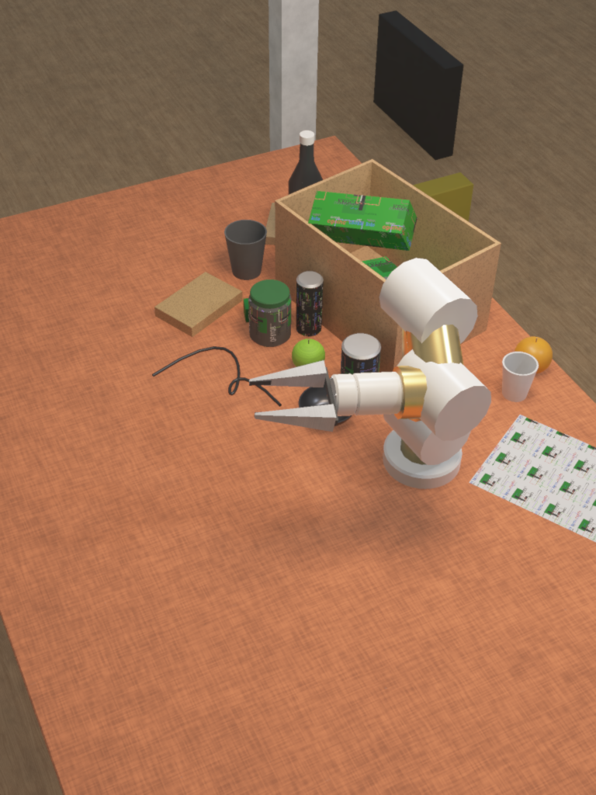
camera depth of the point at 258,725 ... 1.63 metres
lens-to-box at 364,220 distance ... 2.14 metres
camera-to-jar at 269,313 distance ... 2.17 metres
